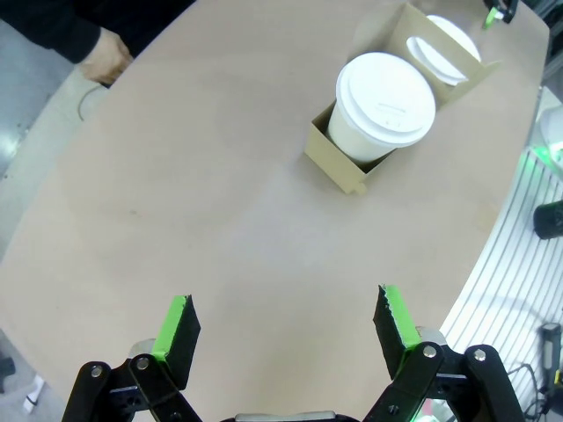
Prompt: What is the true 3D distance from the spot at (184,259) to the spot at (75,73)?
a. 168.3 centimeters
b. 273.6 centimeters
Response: a.

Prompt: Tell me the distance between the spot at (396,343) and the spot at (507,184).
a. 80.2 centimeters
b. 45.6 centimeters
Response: b.

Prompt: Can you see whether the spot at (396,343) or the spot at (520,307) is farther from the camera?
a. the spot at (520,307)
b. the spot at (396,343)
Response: a.

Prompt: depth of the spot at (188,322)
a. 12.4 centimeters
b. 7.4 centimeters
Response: a.

